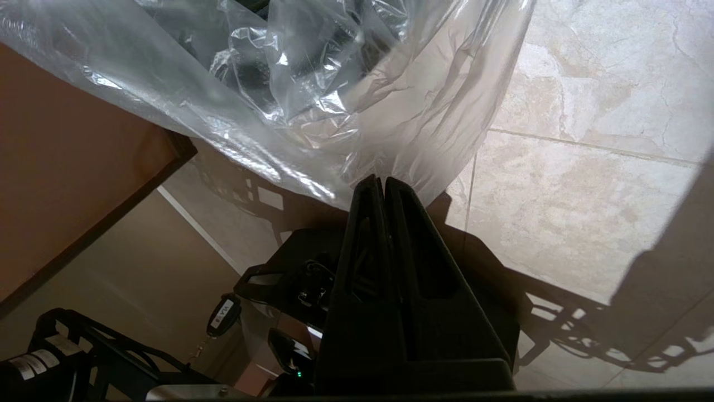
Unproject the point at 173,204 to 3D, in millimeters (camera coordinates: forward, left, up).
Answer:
(1101, 567, -6)

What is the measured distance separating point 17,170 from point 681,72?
0.845 meters

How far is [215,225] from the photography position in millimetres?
1068

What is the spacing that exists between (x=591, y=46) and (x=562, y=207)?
20.9 cm

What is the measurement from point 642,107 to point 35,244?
33.98 inches

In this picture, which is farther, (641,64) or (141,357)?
(141,357)

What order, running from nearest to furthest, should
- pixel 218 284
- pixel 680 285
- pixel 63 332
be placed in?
pixel 680 285 < pixel 63 332 < pixel 218 284

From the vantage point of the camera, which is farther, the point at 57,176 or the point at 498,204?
the point at 57,176

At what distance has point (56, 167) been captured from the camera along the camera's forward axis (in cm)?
59.9

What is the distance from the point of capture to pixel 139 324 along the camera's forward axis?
1275 millimetres

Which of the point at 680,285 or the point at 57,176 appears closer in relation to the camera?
the point at 680,285

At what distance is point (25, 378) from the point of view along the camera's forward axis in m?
0.434

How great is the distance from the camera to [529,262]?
56.1 centimetres

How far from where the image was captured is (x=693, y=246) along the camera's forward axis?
1.346ft

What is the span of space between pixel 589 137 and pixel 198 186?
0.869 meters

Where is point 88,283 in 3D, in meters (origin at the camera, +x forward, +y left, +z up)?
(1.121, 0.846, -0.254)

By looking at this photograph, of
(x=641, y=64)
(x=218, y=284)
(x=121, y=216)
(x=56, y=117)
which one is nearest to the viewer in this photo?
(x=641, y=64)

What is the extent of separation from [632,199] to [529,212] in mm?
117

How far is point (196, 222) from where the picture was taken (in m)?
1.134

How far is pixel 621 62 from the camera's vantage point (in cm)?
32.0

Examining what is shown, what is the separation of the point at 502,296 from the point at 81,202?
0.781 meters

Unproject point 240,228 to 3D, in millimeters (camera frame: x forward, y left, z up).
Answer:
(998, 327, -72)

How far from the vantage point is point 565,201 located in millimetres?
452
